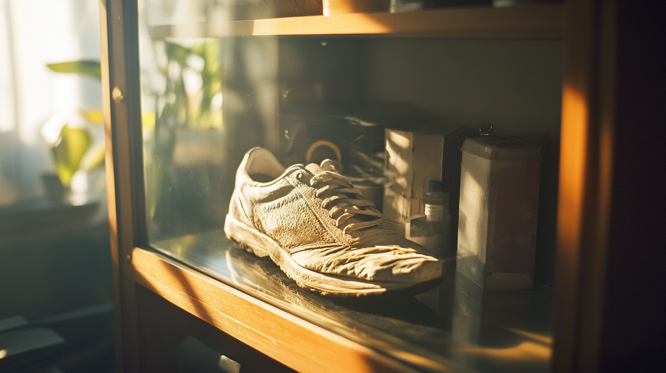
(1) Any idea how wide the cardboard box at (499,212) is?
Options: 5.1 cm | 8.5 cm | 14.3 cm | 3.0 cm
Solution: 8.5 cm
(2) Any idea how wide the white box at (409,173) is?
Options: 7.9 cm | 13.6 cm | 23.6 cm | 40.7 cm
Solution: 7.9 cm
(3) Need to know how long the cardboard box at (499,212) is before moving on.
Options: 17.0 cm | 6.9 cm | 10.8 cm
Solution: 17.0 cm
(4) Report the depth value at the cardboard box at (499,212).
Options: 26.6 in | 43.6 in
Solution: 26.6 in
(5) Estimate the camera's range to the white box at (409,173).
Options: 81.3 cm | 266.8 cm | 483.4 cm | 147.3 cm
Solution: 81.3 cm
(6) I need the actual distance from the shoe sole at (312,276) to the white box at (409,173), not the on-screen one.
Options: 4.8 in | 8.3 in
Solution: 8.3 in
